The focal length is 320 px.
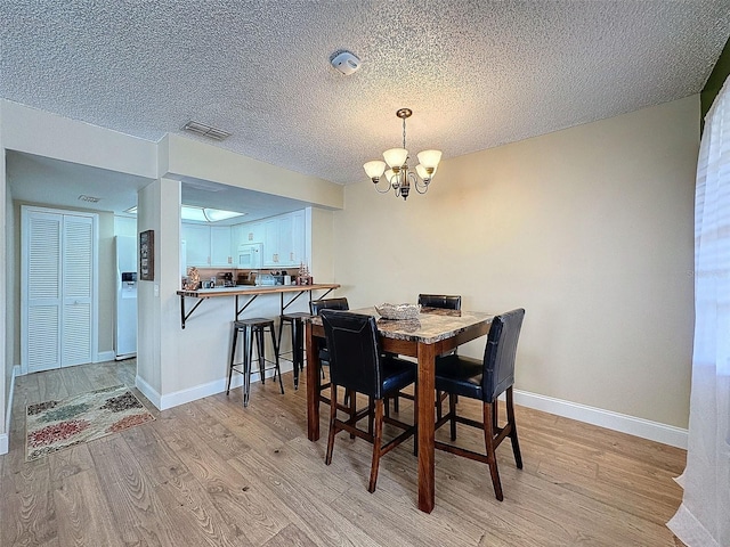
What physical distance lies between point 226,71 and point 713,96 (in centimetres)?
296

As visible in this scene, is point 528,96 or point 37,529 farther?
point 528,96

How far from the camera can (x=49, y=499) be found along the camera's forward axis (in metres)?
1.80

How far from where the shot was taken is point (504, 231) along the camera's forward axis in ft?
10.0

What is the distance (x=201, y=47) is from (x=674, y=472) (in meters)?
3.69

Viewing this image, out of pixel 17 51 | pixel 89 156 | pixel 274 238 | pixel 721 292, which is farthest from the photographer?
pixel 274 238

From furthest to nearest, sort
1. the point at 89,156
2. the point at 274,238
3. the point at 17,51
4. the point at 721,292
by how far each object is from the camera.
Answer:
1. the point at 274,238
2. the point at 89,156
3. the point at 17,51
4. the point at 721,292

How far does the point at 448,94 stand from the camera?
7.17ft

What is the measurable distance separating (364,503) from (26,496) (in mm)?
1899

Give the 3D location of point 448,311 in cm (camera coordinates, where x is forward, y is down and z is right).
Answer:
(268, 32, 70)

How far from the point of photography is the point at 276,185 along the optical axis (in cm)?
369

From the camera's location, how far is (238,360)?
3572mm

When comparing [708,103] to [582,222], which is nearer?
[708,103]

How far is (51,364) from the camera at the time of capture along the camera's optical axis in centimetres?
413

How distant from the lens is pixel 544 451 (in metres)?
2.23

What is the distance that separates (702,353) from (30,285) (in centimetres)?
623

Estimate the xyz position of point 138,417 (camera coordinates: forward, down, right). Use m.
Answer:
(2.78, 1.24, -1.95)

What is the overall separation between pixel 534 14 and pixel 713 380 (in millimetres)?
1926

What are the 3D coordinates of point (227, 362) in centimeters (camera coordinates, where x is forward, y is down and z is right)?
(346, 96, -147)

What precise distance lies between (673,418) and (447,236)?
7.40ft

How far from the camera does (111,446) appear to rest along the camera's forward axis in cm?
234

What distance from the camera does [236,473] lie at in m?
2.02
